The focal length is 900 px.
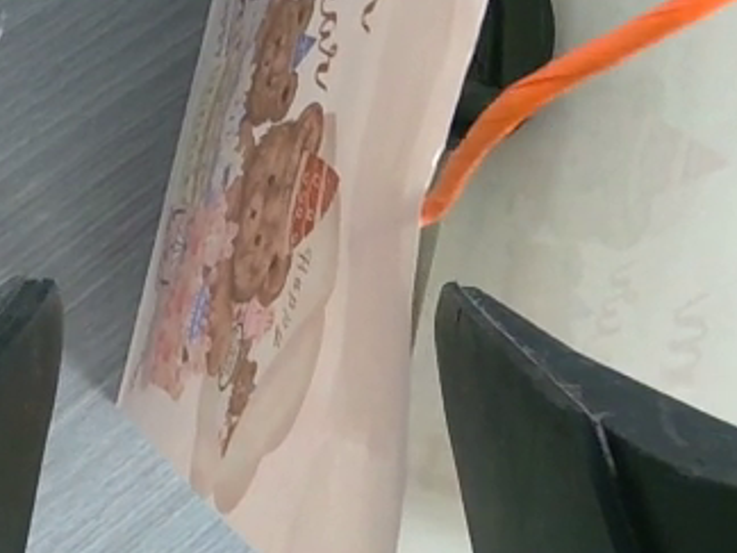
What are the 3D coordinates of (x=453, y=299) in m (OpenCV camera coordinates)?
(0.013, 0.003, 0.140)

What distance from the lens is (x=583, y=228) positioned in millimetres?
309

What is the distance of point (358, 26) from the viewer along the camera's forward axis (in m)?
0.175

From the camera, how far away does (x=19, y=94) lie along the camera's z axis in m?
0.365

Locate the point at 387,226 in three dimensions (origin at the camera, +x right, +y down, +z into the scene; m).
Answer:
(0.003, -0.008, 0.147)

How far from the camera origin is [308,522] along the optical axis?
0.517 feet

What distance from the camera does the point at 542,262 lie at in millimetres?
325

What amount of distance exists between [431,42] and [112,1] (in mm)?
277

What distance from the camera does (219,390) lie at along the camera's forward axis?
0.718 feet

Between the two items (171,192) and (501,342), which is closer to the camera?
(501,342)

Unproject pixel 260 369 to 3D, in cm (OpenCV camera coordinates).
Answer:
(-2.3, 2.0, 19.3)

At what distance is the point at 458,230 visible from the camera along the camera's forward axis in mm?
376

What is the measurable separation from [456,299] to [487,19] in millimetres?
199

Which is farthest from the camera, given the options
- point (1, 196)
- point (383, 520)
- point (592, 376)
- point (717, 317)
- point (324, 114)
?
point (1, 196)

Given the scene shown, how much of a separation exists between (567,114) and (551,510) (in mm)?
244

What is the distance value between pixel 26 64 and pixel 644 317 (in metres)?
0.266

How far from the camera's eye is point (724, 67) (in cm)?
26.1

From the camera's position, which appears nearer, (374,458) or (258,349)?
(374,458)

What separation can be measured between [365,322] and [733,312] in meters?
0.136

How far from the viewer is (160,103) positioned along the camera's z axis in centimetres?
38.9

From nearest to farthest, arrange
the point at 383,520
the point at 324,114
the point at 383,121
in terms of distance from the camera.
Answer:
1. the point at 383,520
2. the point at 383,121
3. the point at 324,114

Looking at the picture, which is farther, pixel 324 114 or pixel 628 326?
pixel 628 326

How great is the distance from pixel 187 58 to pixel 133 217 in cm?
7.6
